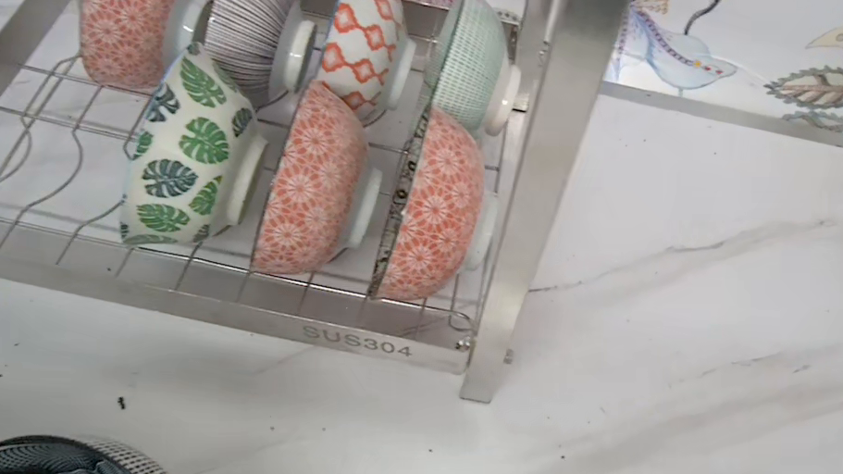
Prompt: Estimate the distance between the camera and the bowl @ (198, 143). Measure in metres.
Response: about 0.339 m

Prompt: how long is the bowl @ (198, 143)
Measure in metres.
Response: about 0.098 m

